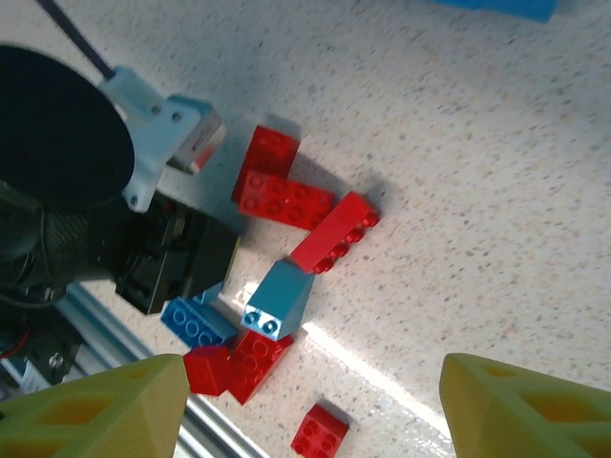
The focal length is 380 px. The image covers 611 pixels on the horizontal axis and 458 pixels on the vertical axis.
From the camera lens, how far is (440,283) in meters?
0.257

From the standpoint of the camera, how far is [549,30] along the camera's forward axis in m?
0.229

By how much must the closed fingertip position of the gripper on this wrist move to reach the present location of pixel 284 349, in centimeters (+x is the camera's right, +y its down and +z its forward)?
(-1.9, 5.4, 18.9)

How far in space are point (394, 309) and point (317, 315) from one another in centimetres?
6.1

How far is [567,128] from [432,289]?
130mm

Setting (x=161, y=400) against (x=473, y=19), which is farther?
(x=473, y=19)

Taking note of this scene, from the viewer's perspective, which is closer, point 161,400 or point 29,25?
point 161,400

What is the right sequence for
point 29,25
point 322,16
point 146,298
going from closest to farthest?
point 146,298 → point 322,16 → point 29,25

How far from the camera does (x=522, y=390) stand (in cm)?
6.9

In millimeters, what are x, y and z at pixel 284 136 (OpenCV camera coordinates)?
(-17, -72, 282)

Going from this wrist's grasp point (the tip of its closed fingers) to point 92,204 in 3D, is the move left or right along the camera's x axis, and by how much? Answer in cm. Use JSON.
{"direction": "left", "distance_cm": 7.3}

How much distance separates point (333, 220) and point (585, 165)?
0.514ft

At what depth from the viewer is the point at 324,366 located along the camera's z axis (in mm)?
291

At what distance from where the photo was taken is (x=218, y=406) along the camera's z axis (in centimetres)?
33.1

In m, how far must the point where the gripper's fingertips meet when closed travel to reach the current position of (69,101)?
0.120

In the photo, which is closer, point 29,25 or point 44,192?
point 44,192

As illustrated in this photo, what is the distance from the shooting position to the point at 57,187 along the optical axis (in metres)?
0.116

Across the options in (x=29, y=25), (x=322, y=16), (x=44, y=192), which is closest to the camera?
(x=44, y=192)

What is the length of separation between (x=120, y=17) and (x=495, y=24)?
1.142 ft

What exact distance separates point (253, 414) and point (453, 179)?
0.815ft

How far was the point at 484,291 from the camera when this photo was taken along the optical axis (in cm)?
24.6

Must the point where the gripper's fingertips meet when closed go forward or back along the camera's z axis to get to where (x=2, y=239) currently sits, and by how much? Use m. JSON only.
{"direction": "forward", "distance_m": 0.043}

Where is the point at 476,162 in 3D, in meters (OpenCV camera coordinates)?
(0.113, -0.047, 0.247)

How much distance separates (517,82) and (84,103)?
24.4 centimetres

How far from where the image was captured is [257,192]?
26.6cm

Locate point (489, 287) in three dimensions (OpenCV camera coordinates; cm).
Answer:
(12.0, 3.6, 24.5)

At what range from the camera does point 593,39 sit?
22.1 cm
